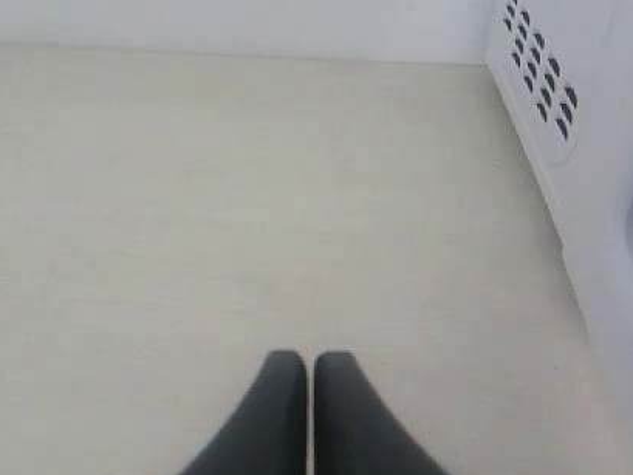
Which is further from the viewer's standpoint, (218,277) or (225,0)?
(225,0)

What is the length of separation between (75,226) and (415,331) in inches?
8.52

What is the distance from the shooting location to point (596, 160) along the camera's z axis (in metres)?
0.383

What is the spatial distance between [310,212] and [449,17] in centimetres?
26.0

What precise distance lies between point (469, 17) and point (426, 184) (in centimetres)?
20.4

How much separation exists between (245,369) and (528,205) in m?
0.229

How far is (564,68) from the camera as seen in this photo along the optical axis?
0.445 m

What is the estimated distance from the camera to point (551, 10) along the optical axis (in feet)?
1.555

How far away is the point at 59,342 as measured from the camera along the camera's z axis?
38.2 centimetres

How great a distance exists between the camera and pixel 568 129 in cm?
43.1

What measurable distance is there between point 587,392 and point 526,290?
76 mm

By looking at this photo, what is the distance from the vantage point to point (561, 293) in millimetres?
424

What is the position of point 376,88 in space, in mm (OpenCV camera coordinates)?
(50, -124, 635)

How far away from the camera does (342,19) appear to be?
25.44 inches

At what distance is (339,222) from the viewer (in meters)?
0.475

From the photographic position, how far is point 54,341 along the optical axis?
1.257 ft

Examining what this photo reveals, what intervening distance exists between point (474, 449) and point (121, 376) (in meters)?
0.167

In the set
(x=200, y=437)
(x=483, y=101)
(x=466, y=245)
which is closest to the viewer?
(x=200, y=437)

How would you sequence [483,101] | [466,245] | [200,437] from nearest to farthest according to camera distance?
[200,437] → [466,245] → [483,101]

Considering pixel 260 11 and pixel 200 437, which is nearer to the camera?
pixel 200 437

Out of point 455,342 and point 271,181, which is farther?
point 271,181

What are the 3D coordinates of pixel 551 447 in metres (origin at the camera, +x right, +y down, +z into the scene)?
(0.104, 0.093, 0.338)

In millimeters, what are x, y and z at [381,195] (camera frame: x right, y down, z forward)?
(43, -28, 501)
